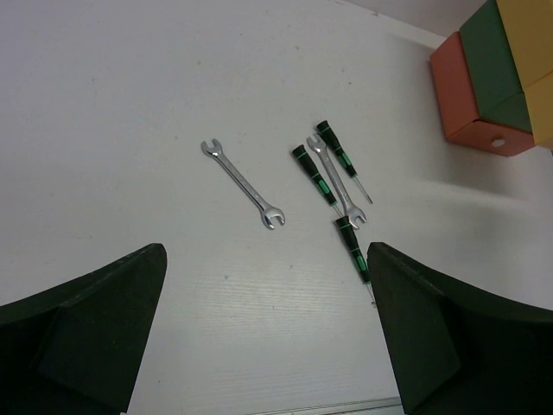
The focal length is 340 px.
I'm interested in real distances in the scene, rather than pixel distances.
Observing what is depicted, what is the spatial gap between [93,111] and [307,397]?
1.346ft

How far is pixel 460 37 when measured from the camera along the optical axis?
0.59 metres

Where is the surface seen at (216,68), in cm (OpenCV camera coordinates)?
(-8.8, -20.2, 47.3)

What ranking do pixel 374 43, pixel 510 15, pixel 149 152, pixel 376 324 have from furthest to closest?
1. pixel 374 43
2. pixel 510 15
3. pixel 376 324
4. pixel 149 152

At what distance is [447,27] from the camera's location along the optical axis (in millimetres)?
703

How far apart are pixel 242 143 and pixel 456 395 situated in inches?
15.99

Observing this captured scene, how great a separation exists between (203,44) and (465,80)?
440 mm

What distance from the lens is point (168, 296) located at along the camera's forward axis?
0.36 meters

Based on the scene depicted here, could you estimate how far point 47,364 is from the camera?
0.243 feet

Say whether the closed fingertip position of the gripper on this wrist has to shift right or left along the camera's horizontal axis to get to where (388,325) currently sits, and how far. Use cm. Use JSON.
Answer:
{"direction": "right", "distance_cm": 4.6}

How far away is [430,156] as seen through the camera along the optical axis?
58.3 centimetres

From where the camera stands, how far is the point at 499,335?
0.201 ft

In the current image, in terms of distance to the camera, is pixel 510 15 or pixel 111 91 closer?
pixel 111 91

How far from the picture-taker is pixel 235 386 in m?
0.35

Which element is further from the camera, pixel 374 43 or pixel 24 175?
pixel 374 43

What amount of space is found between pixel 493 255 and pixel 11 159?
687mm

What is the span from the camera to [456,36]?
60.0 centimetres

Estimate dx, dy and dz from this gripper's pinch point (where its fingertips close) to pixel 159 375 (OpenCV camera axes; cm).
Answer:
(-11.2, 14.6, 18.3)

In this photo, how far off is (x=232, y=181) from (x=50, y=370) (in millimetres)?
361

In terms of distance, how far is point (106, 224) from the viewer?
35.8 centimetres

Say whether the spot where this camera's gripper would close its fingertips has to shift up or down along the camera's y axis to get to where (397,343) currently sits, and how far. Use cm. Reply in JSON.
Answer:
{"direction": "down", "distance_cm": 2.8}

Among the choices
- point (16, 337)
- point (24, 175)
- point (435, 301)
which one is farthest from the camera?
point (24, 175)

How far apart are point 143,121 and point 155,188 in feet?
0.29

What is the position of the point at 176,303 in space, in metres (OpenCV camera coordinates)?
(-0.109, 0.098, 0.359)

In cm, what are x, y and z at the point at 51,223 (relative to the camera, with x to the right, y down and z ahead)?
(-23.0, 1.1, 33.8)

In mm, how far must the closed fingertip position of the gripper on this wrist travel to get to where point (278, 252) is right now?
274

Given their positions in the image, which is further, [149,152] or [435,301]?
[149,152]
